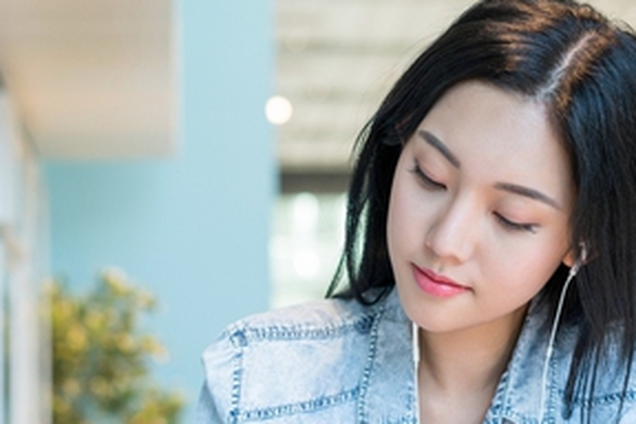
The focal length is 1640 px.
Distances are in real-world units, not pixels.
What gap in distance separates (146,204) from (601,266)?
17.7 feet

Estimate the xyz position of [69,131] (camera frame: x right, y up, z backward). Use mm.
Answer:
(-928, 302, -6105)

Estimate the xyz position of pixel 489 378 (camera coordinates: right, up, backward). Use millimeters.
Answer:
(189, -185, -1821)

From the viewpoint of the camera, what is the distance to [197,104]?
21.9 ft

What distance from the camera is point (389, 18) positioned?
11.9 metres

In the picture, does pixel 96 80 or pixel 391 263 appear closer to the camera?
pixel 391 263

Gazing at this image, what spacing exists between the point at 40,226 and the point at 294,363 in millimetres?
5239

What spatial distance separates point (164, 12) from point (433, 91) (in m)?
2.64

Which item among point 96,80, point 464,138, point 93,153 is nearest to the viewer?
point 464,138

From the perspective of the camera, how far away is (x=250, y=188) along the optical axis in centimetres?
678

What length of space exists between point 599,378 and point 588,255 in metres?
0.14

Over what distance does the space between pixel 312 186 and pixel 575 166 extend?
1431 centimetres

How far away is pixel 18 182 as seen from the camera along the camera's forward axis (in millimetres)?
5628

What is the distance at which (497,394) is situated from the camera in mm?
1744

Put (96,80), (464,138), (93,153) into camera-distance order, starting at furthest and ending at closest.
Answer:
(93,153), (96,80), (464,138)

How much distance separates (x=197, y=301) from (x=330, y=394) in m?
5.11

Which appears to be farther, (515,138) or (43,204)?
(43,204)

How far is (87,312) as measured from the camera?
22.1 ft

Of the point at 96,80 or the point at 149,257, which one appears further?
the point at 149,257

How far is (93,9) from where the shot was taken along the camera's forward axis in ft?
14.1

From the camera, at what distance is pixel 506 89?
168 centimetres

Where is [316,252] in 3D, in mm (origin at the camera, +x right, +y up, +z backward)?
(-12, -392, -15705)

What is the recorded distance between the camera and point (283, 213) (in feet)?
52.7
